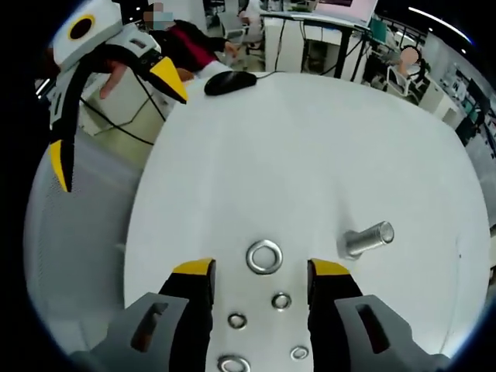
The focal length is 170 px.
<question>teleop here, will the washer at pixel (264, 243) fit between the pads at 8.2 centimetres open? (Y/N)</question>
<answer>Y</answer>
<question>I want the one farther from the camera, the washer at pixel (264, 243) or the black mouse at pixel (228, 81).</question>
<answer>black mouse</answer>
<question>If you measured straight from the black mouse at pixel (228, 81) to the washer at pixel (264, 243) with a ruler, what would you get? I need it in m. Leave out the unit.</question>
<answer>0.289</answer>
